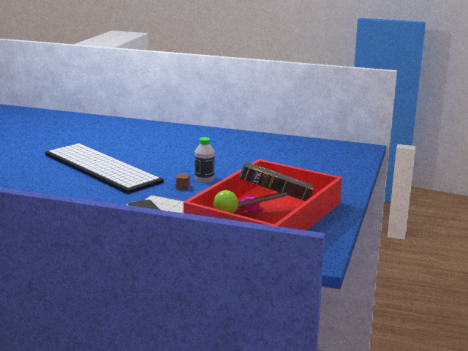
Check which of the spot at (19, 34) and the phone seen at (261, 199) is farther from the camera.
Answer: The farther one is the spot at (19, 34).
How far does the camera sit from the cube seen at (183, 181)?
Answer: Around 2.07 m.
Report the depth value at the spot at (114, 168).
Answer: 2.18 m.
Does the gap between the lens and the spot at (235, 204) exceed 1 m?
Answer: yep
